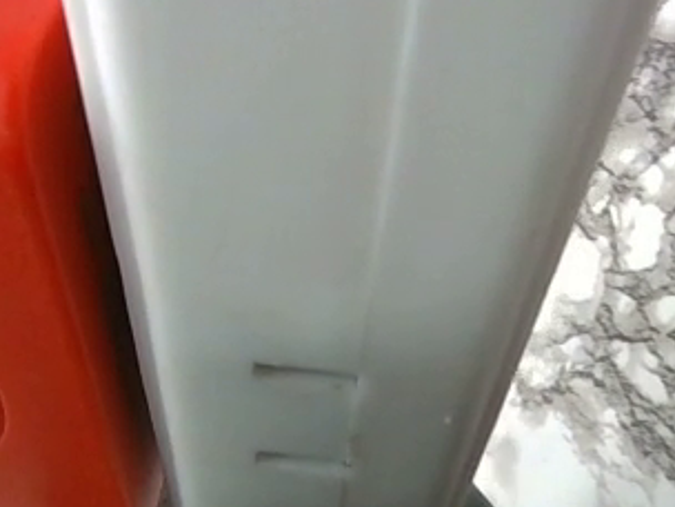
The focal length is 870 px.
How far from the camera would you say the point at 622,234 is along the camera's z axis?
290 mm

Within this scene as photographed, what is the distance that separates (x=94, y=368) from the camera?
67 mm

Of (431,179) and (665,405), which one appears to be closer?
(431,179)

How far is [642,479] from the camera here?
251 millimetres

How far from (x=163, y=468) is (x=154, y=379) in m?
0.023

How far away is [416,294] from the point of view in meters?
0.060

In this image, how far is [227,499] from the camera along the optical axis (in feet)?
0.267

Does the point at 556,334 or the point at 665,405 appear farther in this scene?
the point at 556,334

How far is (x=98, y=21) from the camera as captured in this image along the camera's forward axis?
48 millimetres

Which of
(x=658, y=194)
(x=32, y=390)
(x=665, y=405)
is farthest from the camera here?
(x=658, y=194)

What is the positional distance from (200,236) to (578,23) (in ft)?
0.086

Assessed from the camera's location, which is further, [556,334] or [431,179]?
[556,334]

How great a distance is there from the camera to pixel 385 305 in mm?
61

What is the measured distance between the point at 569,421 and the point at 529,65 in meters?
0.278

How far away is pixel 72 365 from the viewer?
2.56 inches

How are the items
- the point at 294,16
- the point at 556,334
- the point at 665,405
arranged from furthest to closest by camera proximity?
the point at 556,334 > the point at 665,405 > the point at 294,16

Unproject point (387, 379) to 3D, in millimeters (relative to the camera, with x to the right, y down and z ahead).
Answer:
(4, 10, 66)

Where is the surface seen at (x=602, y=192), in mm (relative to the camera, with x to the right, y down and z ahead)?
(94, -21, 311)

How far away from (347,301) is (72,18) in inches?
0.97

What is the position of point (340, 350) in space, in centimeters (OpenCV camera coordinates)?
(0.0, 0.7, 6.4)

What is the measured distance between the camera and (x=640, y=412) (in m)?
0.259
